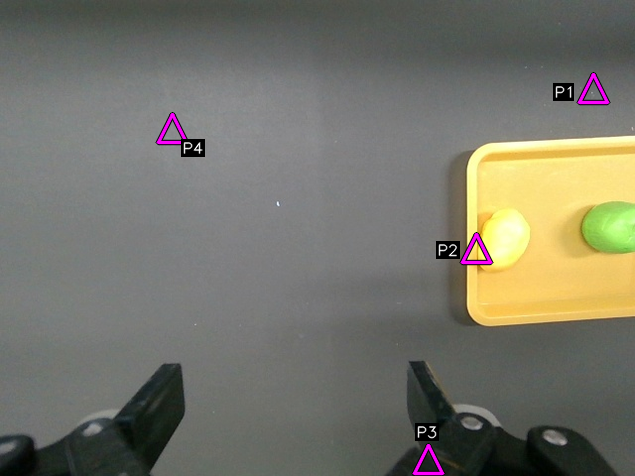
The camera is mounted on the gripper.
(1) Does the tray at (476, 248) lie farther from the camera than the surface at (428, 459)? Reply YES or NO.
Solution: YES
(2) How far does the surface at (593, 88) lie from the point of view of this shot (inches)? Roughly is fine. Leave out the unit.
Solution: 22
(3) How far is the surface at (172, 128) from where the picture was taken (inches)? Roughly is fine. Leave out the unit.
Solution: 21
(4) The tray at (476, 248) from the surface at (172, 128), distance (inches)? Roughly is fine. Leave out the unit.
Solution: 18
